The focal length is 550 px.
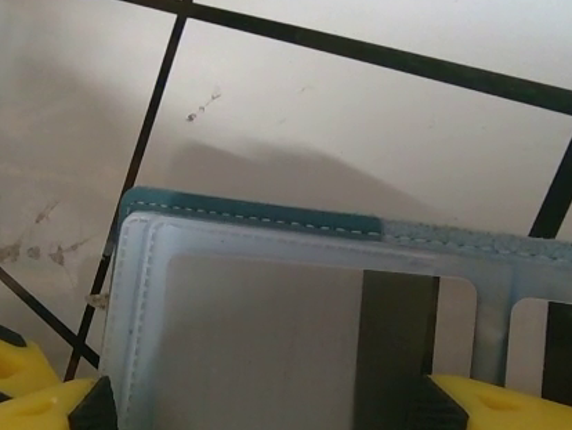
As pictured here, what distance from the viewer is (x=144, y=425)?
4.16 inches

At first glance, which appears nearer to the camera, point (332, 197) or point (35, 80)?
point (332, 197)

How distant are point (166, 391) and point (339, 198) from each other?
0.052m

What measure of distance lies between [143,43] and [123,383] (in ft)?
0.304

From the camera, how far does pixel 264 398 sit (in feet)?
0.335

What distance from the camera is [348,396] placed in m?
0.099

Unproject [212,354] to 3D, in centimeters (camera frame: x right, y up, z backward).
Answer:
(-1.4, -2.7, -10.4)

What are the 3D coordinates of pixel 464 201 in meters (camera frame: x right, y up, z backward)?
(0.032, 0.003, -0.101)

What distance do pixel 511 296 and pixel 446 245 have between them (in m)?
0.013

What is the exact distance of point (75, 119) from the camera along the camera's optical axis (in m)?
0.165

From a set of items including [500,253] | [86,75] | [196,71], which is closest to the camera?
[500,253]

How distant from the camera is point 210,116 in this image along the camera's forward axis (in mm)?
135

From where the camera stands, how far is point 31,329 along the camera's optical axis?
0.562 feet

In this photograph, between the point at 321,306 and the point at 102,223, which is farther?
the point at 102,223

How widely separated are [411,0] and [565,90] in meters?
0.034

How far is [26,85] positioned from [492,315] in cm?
16.2

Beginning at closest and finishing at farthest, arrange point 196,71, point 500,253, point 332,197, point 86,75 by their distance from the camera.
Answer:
point 500,253, point 332,197, point 196,71, point 86,75

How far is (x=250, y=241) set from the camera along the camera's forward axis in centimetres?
10.2

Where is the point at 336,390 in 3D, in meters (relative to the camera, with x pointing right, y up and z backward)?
(0.009, -0.032, -0.099)

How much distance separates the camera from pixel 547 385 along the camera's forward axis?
90 mm

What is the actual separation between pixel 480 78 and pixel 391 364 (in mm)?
54

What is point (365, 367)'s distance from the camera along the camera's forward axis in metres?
0.098

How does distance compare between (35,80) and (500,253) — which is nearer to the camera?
(500,253)
